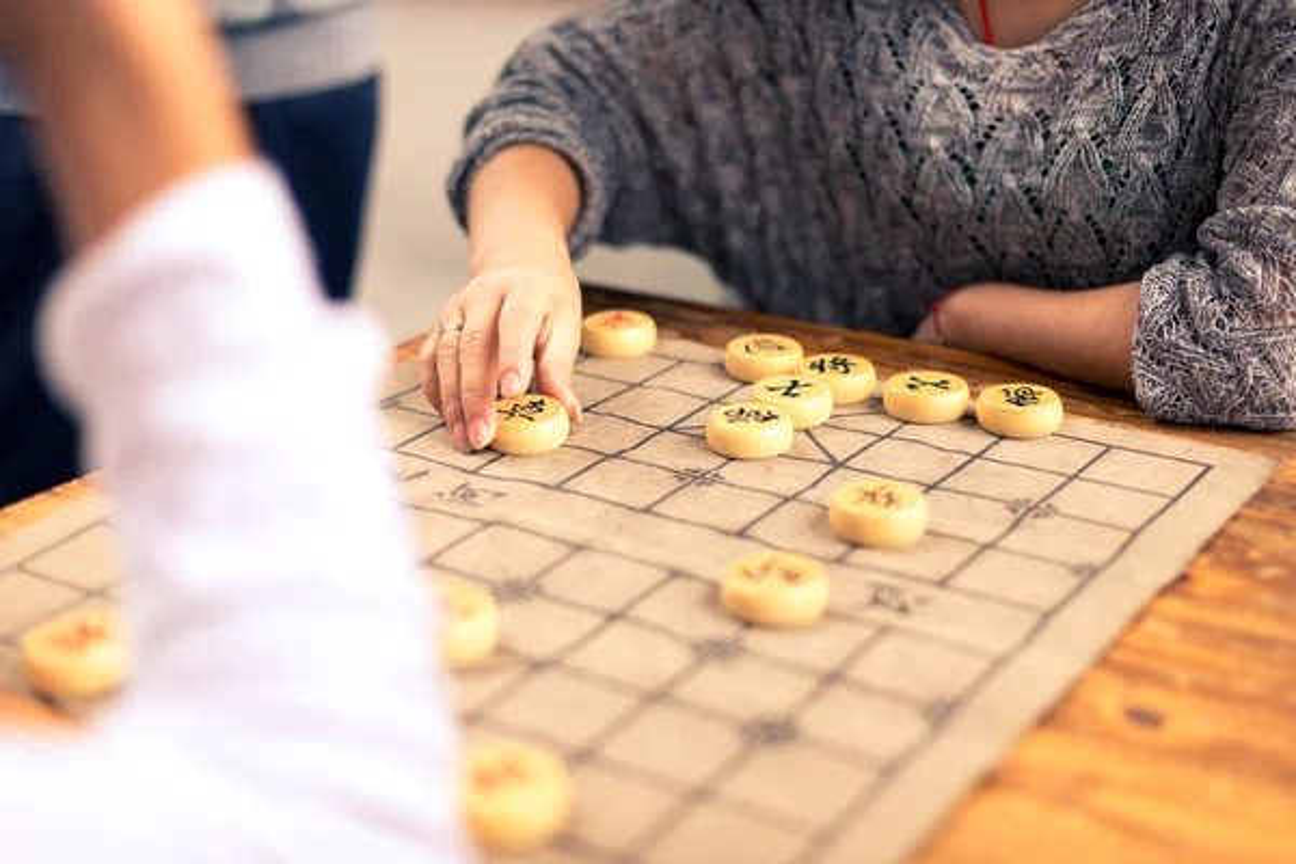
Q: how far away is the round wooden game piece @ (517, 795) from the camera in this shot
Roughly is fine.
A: Roughly 79cm
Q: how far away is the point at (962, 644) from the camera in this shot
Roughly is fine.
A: Roughly 89cm
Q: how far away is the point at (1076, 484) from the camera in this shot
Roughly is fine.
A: Roughly 101cm
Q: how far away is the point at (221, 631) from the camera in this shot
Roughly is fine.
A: Roughly 70cm
